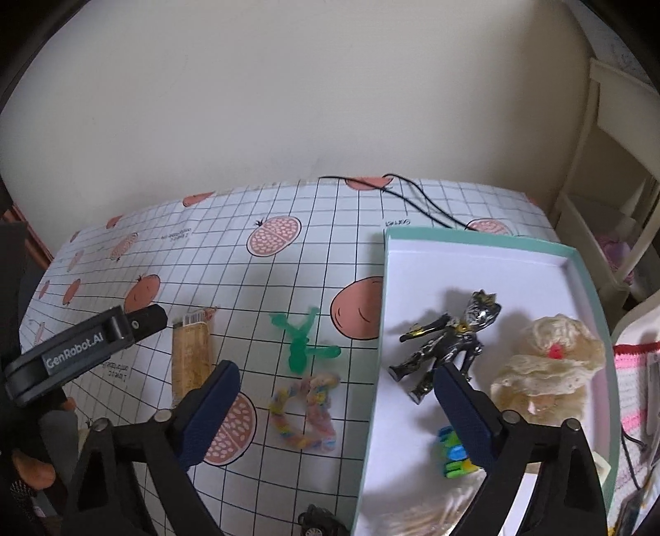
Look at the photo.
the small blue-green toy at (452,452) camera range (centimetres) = 11.7
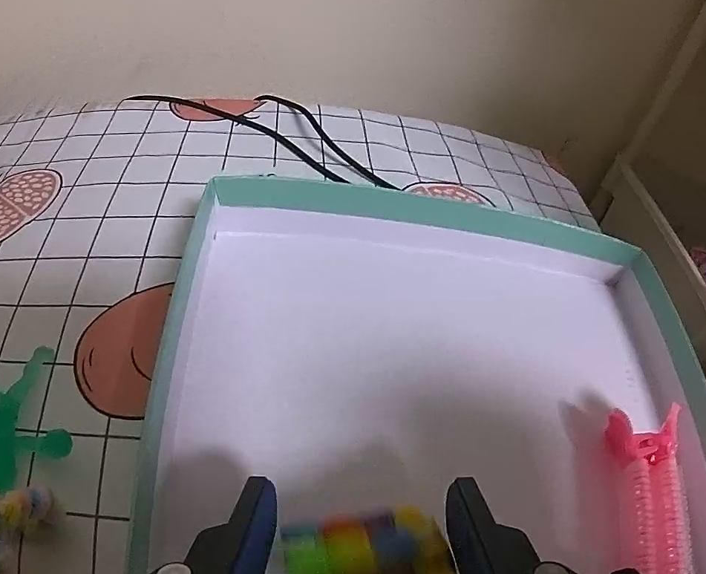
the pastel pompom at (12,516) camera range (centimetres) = 8.3
